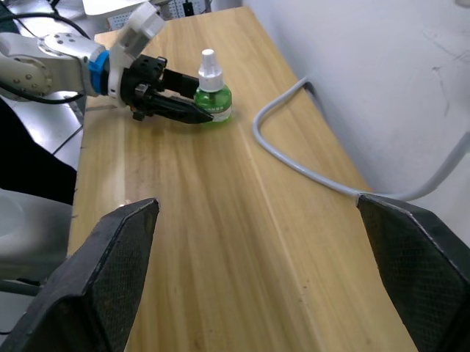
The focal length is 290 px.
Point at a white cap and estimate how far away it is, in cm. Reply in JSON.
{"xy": [211, 77], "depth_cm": 31.1}
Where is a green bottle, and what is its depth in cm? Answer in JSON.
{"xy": [213, 97], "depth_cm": 32.1}
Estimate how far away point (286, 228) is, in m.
0.247
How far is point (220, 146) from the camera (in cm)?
31.1
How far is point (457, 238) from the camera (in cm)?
6.7
